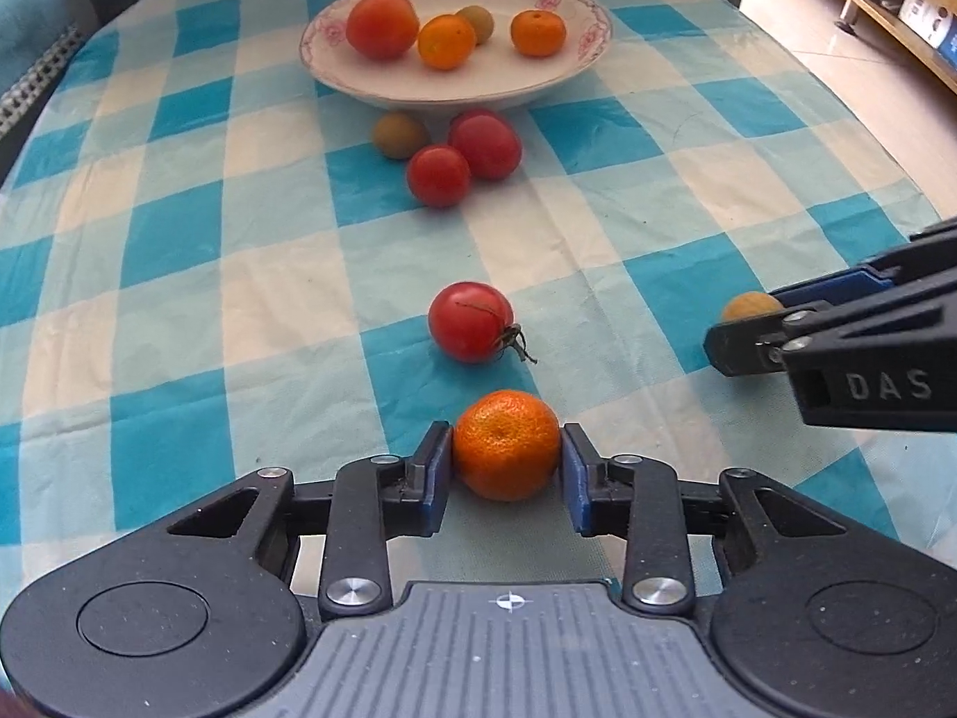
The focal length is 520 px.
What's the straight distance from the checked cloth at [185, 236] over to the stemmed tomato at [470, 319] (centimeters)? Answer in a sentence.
The straight-line distance between the checked cloth at [185, 236] and the stemmed tomato at [470, 319] is 15.2 centimetres.
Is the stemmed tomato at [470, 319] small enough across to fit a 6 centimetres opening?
yes
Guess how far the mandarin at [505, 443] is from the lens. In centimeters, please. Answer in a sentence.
Measured from the camera, the mandarin at [505, 443] is 13.6 centimetres away.
